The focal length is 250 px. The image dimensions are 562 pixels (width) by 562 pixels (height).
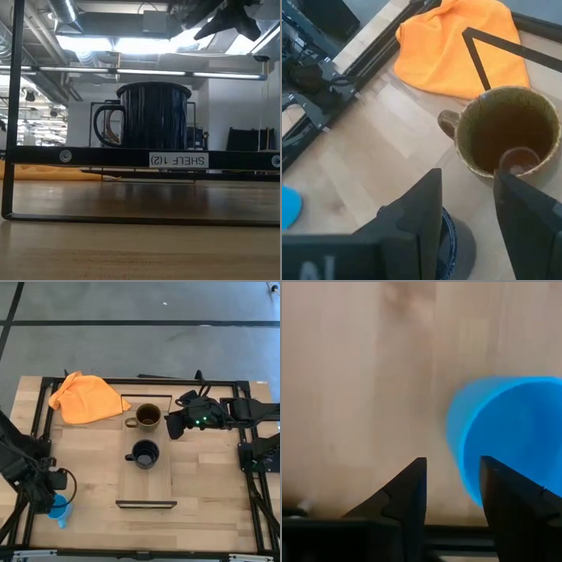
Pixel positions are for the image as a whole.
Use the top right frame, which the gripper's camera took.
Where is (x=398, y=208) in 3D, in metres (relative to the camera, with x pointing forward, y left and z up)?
(0.071, 0.006, -0.019)

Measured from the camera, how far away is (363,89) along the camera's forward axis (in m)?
0.63

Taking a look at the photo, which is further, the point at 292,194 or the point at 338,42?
the point at 338,42

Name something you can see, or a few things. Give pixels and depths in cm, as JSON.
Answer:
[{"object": "brown-olive mug", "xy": [508, 140], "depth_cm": 31.2}]

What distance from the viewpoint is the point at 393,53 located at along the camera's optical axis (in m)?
0.64

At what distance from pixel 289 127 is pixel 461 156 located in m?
0.59

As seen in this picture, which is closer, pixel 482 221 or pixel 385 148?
pixel 482 221

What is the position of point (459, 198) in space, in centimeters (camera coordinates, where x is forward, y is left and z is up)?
(34.6, -5.2, -8.1)

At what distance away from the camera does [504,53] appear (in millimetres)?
470

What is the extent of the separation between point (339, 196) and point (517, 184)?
0.48 metres

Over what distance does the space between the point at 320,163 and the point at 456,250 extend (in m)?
0.43

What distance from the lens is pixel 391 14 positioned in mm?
725

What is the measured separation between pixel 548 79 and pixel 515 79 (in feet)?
0.18

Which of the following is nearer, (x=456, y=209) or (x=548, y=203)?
(x=548, y=203)

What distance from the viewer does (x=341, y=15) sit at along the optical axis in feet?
9.02

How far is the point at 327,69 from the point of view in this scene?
0.70m

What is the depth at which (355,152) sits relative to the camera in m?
0.55

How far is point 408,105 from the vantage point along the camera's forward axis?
535mm
